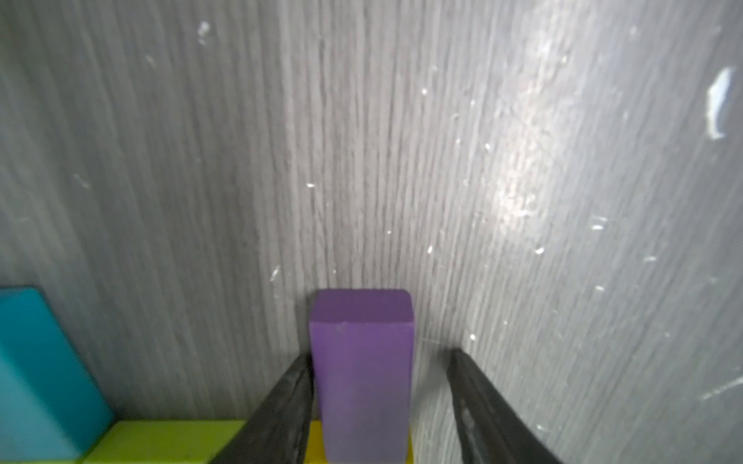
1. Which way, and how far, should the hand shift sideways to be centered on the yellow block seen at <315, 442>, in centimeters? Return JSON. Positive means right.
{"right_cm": -2.4}
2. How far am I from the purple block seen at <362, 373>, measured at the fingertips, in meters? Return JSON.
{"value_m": 0.020}
